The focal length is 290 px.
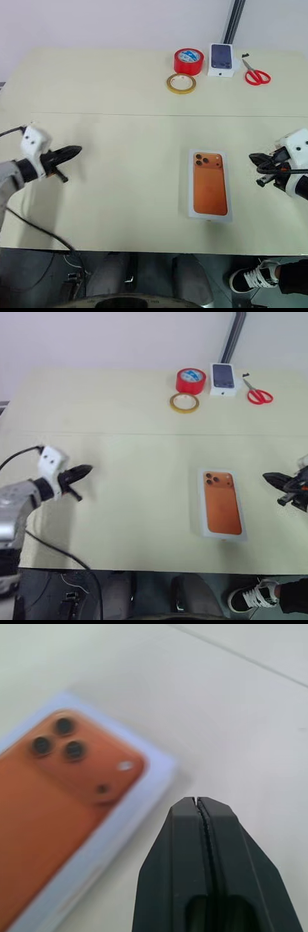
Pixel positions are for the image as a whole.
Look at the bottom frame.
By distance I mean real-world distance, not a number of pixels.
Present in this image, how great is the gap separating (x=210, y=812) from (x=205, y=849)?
0.012 metres

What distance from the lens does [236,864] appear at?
0.062 meters

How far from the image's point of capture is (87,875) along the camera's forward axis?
16.2cm

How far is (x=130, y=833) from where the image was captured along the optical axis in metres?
0.175

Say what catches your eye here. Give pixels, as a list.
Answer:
- white box (96,857)
- phone (25,809)

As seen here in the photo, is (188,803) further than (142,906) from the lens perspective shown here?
Yes

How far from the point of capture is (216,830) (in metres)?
0.071

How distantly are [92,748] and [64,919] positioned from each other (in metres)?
0.096

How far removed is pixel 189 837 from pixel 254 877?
1.7cm

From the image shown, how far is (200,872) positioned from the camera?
0.199 feet

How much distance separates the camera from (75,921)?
15.2 centimetres

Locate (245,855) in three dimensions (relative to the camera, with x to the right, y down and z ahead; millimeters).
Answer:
(21, 17, 65)

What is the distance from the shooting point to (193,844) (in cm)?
6.7

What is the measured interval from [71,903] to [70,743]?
9.2cm

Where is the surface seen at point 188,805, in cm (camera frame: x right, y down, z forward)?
(1.0, 0.8, 8.3)

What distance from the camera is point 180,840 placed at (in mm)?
68
